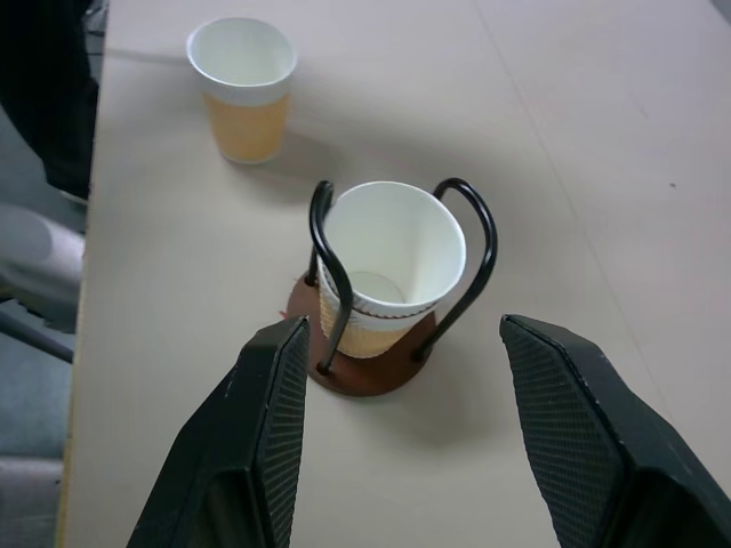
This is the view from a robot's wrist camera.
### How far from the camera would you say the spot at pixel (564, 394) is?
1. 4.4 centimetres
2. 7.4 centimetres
2

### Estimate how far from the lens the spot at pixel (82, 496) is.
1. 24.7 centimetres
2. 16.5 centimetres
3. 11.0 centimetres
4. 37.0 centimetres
1

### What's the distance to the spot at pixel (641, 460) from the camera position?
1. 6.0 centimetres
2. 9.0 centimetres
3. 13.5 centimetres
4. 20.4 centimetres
1

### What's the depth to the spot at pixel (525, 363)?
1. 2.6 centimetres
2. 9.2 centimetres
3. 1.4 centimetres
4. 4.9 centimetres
2

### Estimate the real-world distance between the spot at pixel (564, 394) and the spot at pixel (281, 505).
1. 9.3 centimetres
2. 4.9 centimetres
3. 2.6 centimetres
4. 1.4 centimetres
2

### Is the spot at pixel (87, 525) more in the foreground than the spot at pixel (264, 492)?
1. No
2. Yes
1

